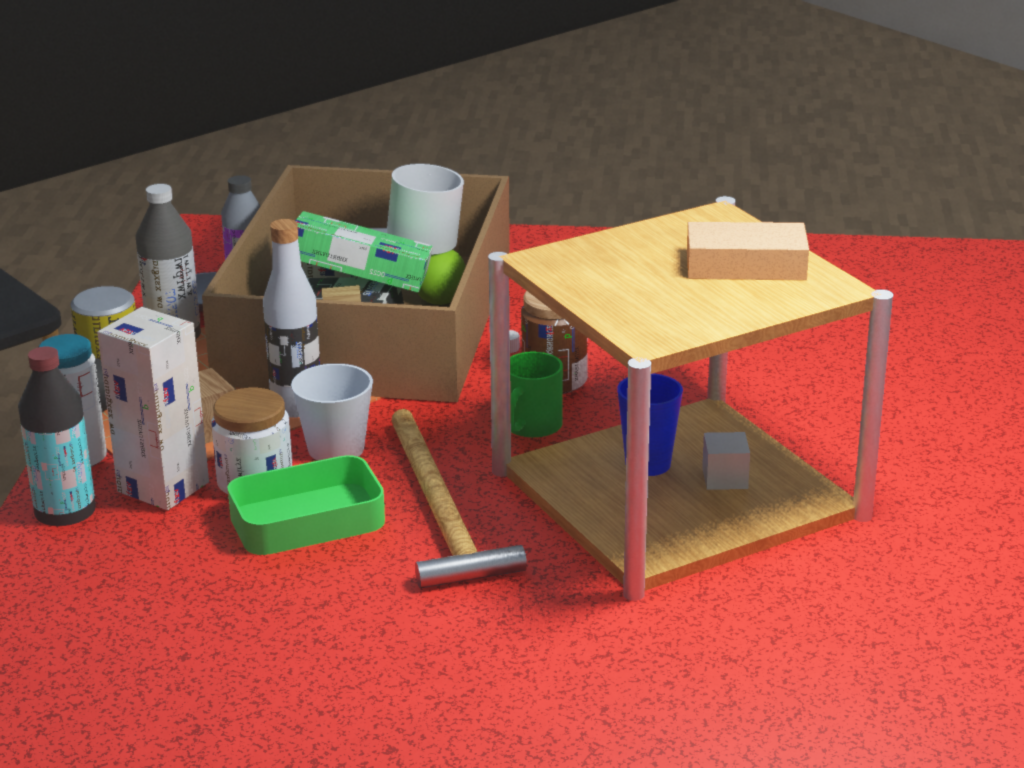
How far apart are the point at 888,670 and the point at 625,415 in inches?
16.39

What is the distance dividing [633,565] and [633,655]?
10.0 centimetres

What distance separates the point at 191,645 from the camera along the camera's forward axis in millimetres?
1881

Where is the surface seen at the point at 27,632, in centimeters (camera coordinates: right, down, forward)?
(-47.3, 24.2, 190.3)

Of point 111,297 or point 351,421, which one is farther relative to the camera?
point 111,297

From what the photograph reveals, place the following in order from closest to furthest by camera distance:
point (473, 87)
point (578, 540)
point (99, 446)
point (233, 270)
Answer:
1. point (578, 540)
2. point (99, 446)
3. point (233, 270)
4. point (473, 87)

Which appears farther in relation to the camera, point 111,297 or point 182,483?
point 111,297

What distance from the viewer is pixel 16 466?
377.8 cm

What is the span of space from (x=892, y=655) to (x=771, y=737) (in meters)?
0.176

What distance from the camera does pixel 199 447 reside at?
82.96 inches

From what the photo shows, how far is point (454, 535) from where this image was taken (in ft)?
6.569

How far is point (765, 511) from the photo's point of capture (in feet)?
6.735

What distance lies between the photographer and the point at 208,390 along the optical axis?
2.199 m

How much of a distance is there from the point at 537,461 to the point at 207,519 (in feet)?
1.194

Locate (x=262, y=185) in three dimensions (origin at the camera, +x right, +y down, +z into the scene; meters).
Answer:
(-0.638, -0.507, 4.986)

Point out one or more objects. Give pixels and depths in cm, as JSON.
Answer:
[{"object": "jar", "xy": [249, 434], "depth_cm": 206.9}, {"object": "bottle", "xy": [167, 259], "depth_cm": 236.6}]

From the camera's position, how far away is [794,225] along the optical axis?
2007 mm

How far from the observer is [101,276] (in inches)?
178.06
